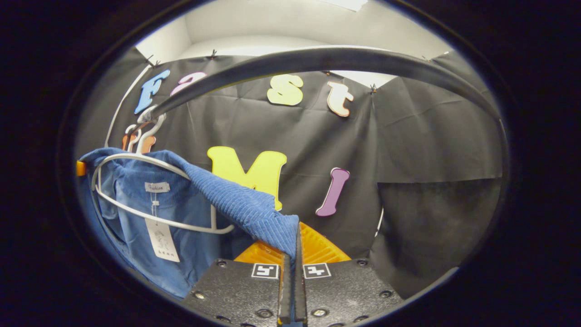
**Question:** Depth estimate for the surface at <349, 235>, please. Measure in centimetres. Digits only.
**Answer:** 70.8

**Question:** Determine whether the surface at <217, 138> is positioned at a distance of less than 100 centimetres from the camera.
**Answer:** Yes.

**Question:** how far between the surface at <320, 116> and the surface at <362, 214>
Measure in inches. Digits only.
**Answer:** 26.6

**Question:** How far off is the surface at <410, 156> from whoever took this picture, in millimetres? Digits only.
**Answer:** 572

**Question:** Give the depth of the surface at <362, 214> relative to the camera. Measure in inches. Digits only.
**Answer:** 29.4

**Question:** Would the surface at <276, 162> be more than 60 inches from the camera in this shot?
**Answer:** No.

